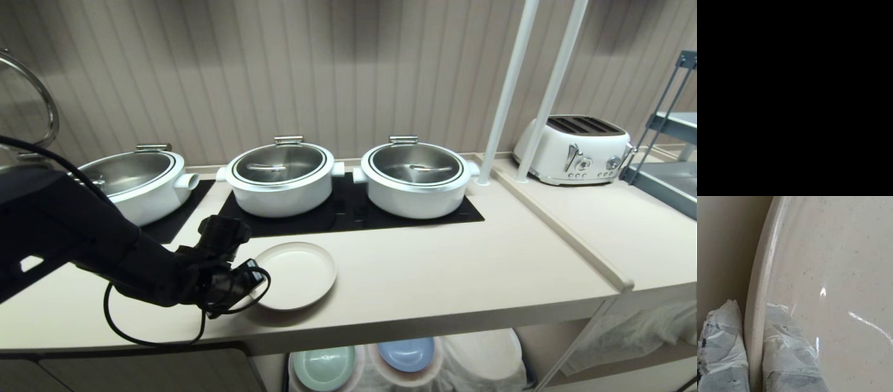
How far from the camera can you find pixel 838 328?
175 millimetres

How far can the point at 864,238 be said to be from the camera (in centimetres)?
17.8

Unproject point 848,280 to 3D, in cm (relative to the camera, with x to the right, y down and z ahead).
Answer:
(2.0, -0.5, 17.6)

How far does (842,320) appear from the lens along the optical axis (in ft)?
0.577

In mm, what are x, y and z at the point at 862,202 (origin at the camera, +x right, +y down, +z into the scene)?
(24, -33, 174)

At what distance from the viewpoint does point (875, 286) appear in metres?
0.184

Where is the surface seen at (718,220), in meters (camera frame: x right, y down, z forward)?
(-0.025, -0.024, 0.141)

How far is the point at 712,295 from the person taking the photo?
143 mm

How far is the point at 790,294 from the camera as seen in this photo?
0.519ft

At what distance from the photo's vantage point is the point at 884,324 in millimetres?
187

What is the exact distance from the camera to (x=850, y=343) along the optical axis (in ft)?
0.586

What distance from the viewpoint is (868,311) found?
183mm
